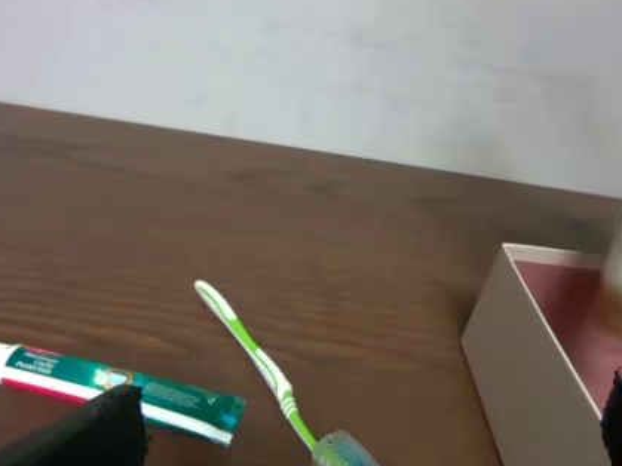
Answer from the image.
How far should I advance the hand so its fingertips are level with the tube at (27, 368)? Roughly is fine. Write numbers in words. Twelve centimetres.
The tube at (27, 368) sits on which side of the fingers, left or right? Left.
